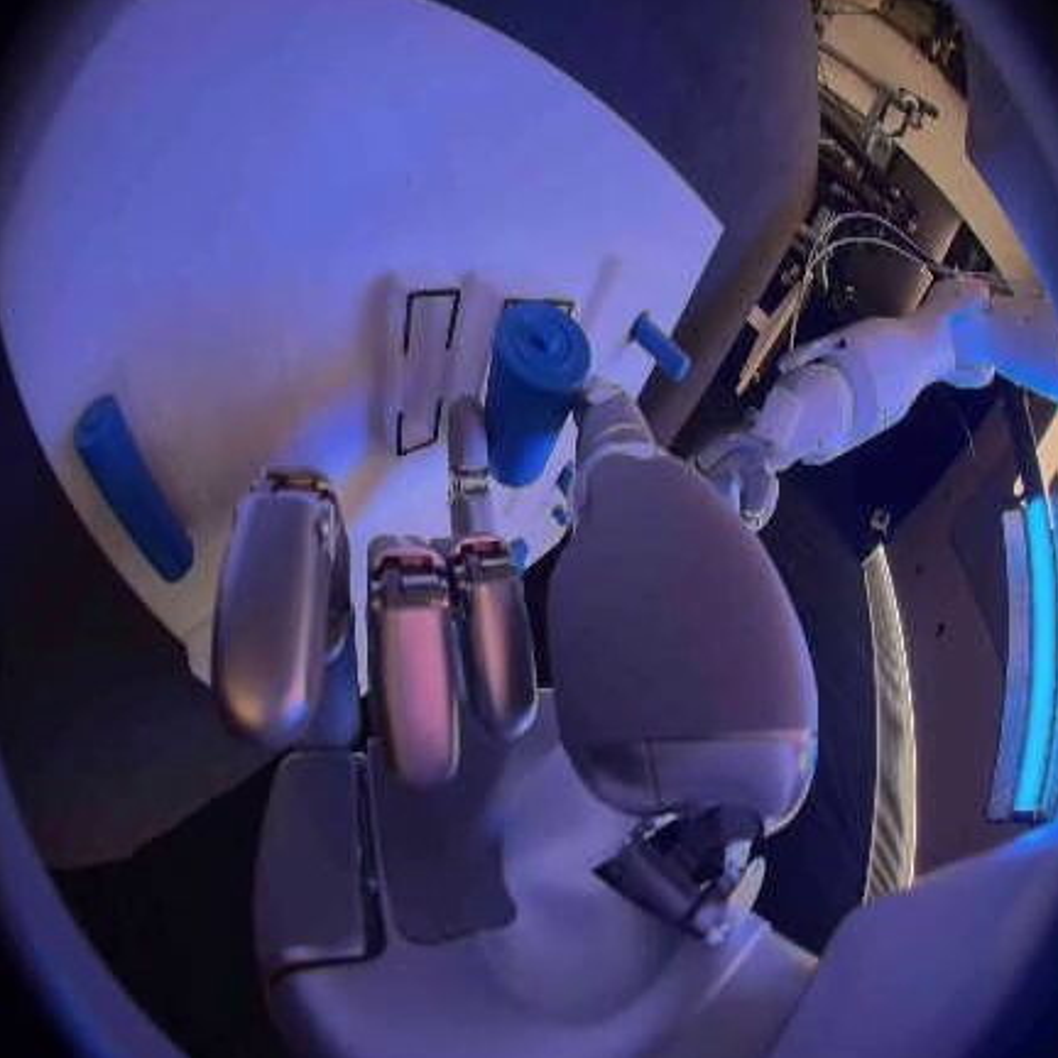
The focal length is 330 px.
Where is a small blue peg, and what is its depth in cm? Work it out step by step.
Location: (662, 346)
Edge pixels: (635, 322), (686, 375)
Span in the image = sqrt((686 - 635)^2 + (375 - 322)^2) = 74 px
True span ≈ 4.4 cm
Depth = focal length * true span / span in the image = 330 * 4.4 / 74 = 19.6 cm
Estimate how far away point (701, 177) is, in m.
0.164
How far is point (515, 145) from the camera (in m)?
0.085
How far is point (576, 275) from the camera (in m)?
0.146
